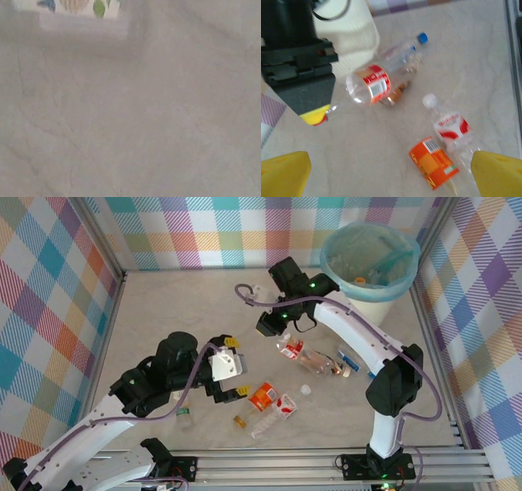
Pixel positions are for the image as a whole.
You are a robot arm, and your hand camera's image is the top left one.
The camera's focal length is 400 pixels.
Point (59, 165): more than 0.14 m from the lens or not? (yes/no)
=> yes
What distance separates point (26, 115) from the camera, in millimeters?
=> 320 mm
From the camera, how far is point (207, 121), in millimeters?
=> 307 mm
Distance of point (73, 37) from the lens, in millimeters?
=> 279 mm
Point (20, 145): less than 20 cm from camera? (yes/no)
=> no
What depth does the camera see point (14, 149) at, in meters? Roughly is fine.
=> 0.32 m
